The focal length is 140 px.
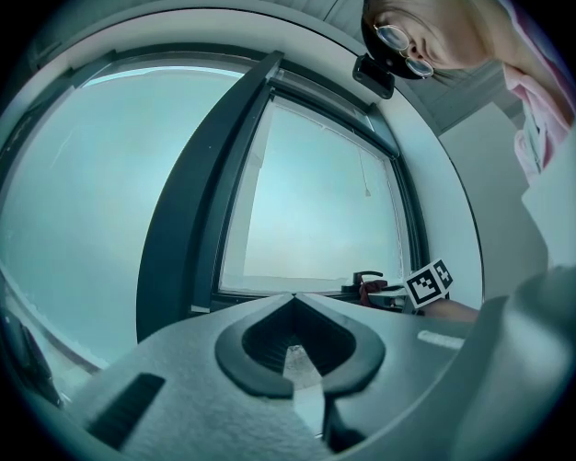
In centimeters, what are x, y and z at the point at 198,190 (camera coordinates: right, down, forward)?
(-15.6, -7.0, 21.2)

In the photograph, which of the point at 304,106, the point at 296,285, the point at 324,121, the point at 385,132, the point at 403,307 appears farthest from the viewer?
the point at 385,132

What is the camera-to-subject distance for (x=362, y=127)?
1.788 ft

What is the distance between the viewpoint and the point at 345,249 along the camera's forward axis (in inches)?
17.41

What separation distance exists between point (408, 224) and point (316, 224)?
20.97 inches

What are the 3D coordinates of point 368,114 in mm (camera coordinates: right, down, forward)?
(711, -1023, 902)

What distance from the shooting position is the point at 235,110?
0.280 meters

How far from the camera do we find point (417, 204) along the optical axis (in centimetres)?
56.4

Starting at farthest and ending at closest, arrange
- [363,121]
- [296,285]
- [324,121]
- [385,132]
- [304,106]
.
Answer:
1. [363,121]
2. [385,132]
3. [324,121]
4. [304,106]
5. [296,285]

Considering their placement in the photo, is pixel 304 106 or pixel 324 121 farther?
pixel 324 121

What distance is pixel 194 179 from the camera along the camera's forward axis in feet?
0.697

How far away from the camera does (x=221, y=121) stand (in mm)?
259

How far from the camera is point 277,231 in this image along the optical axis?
37.2 centimetres

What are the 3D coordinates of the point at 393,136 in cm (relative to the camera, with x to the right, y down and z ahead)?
(73.7, -65.4, 71.5)

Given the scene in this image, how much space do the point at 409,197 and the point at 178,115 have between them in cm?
106.9

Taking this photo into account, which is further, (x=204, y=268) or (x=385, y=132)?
(x=385, y=132)

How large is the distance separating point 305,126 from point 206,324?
27.95 inches

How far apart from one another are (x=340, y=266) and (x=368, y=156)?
65.9 centimetres

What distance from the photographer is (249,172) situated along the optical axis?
1.245 ft

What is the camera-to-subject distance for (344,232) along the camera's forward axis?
1.506 feet

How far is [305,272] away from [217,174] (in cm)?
32.4

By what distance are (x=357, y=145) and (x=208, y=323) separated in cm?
90.2
